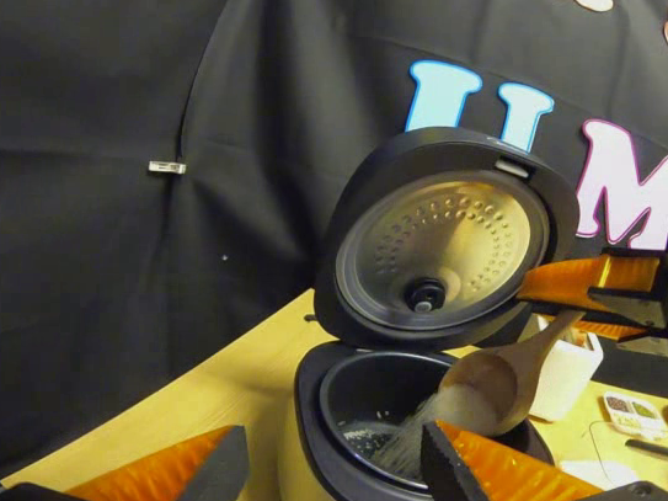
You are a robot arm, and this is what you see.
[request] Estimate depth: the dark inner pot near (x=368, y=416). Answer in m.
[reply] Approx. 0.392 m.
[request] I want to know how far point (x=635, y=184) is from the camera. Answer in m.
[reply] Approx. 0.691 m.
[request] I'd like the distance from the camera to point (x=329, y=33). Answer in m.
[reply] Approx. 0.821 m.
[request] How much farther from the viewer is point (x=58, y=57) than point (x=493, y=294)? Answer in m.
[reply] Approx. 0.104 m.
